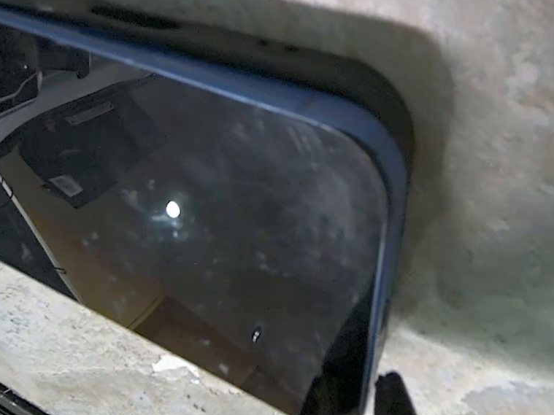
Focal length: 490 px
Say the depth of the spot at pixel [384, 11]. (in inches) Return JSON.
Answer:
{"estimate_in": 2.8}
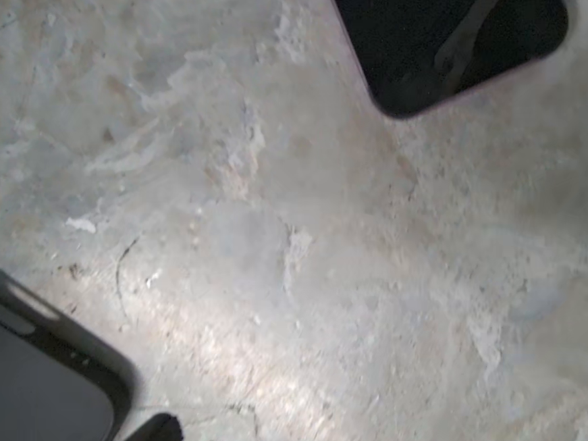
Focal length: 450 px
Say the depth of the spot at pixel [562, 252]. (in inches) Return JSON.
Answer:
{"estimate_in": 5.8}
